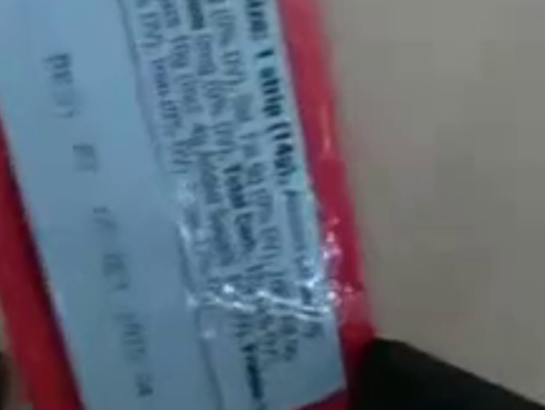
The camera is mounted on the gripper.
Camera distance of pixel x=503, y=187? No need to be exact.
The depth is 4 in.
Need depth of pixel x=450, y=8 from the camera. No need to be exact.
4 in from the camera.
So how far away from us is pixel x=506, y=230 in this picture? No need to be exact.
Pixel x=506, y=230 sits about 4 in away.
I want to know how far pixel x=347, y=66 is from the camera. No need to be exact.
Maybe 4 in.
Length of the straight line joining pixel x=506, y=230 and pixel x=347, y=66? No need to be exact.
Just about 1 in.
